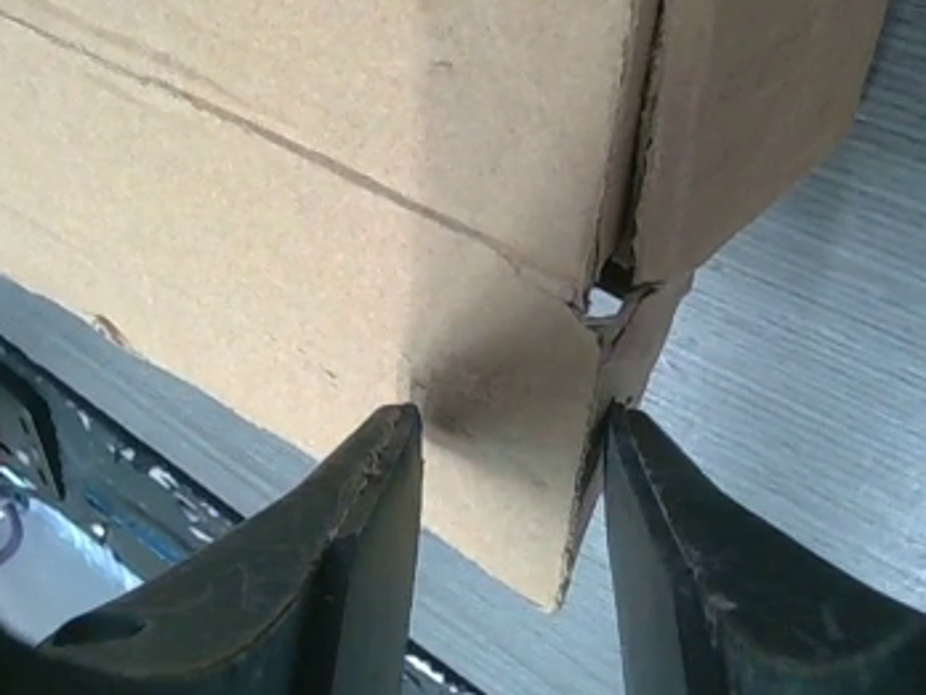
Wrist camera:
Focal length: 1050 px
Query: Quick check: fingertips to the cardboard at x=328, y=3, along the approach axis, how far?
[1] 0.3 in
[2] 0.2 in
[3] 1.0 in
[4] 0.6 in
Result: [3]
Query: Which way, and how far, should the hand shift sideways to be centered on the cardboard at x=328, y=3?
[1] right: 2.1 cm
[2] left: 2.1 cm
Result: [2]
